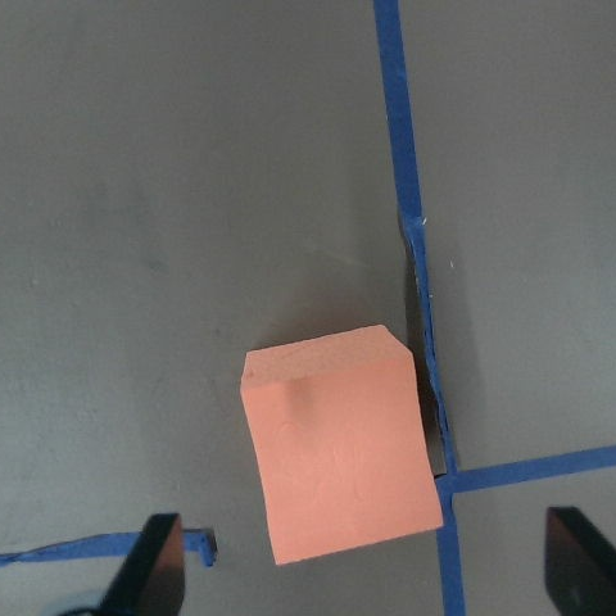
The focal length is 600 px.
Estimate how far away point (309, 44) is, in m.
0.234
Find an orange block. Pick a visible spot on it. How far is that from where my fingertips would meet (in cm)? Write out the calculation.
Where the fingertips would meet: pixel (360, 524), depth ≈ 16.0 cm
Orange block: pixel (331, 403), depth ≈ 19.4 cm
Ahead = object depth − fingertip depth = 19.4 − 16.0 = 3.4 cm
Right of the fingertips ≈ -0.7 cm
Down from the fingertips ≈ -2.7 cm
Total distance = √(ahead² + right² + down²) = √(3.4² + (-0.7)² + (-2.7)²) = 4.4 cm
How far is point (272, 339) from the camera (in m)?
0.249
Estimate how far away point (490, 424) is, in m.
0.262
